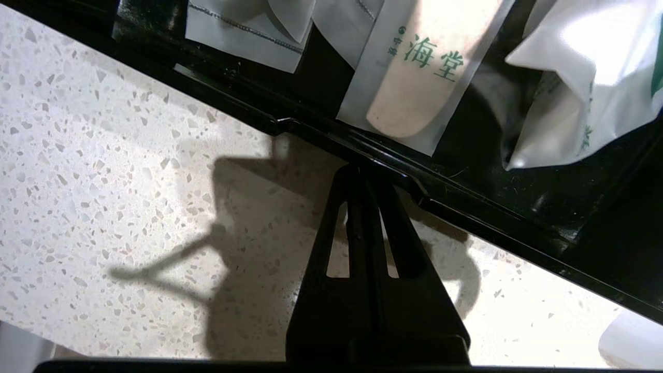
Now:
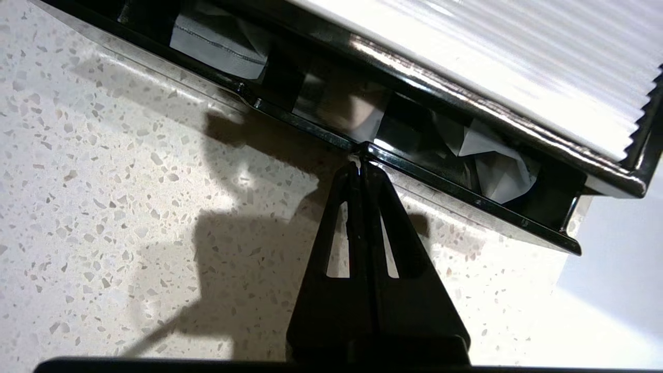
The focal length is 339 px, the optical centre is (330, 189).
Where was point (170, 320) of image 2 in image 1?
[282, 161]
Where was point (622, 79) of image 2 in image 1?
out of view
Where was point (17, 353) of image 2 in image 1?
[134, 186]
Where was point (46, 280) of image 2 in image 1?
[149, 112]
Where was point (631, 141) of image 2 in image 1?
out of view
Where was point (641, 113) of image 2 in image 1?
out of view
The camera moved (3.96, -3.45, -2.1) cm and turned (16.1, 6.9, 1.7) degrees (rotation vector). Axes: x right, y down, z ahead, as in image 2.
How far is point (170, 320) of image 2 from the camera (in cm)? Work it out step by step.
Match in image 1: (282, 161)
Lens distortion: small
Without the rotation = (282, 161) rotated by (-16.1, -6.9, -1.7) degrees = (239, 260)
Shift in x = 239 - 170 = 69 px
Pixels from centre = 239 - 330 = -91 px
Depth = (focal length · move right - pixels from centre · move ahead) / shift = (339 · 3.96 - (-91) · (-2.1)) / 69 = (1342.44 - 191.1) / 69 = 1151.34 / 69 = 16.7 cm
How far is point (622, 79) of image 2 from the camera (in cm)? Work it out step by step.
Match in image 1: out of view, so can't triangulate
Estimated depth ≈ 11.3 cm
